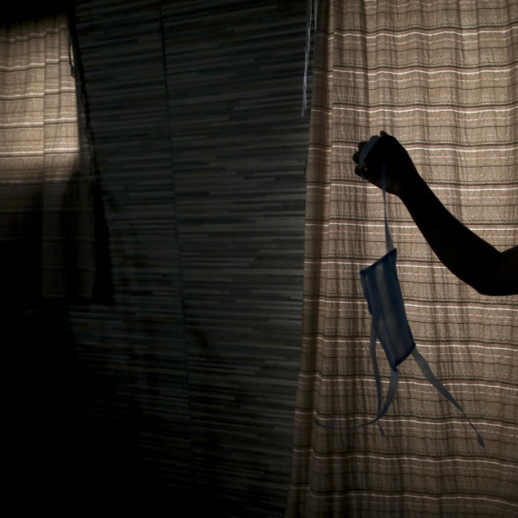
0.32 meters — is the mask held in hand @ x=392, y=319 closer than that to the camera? no
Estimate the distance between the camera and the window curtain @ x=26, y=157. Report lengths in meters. approximately 1.54 meters
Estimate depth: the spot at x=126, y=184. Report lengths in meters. approximately 1.46 meters
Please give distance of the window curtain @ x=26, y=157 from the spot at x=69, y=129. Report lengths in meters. approximately 0.19 meters
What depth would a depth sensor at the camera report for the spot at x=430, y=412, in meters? approximately 1.21 meters
